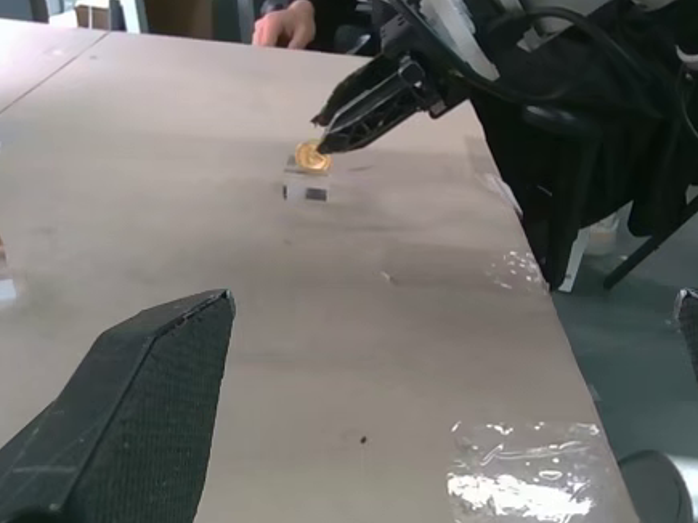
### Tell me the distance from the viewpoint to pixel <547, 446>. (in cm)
about 24.0 centimetres

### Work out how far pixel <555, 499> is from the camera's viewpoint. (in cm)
about 22.2 centimetres

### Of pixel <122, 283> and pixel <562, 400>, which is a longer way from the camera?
pixel <122, 283>

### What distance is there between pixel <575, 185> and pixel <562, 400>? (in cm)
about 67.8 centimetres

